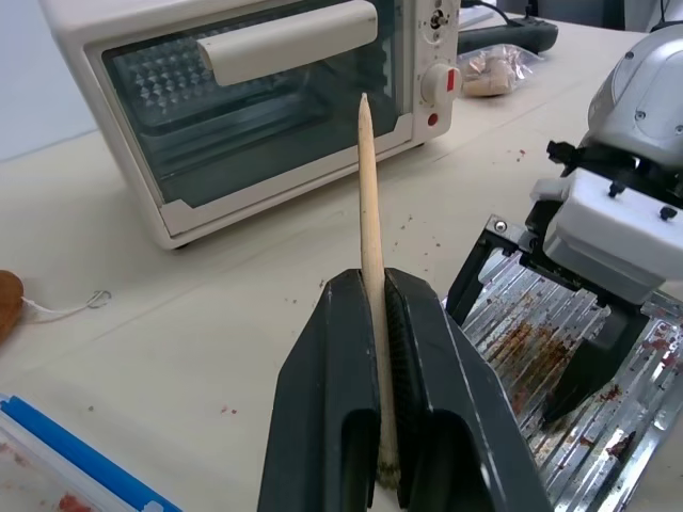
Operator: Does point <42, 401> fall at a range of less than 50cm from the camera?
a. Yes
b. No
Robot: a
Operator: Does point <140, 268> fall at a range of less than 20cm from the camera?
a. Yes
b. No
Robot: b
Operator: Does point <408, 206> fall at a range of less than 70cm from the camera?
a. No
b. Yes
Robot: b
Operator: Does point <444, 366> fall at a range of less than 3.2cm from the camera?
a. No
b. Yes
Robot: a
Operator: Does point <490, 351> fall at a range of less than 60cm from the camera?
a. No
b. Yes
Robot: b
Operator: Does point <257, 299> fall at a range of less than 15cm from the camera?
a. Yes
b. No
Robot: b
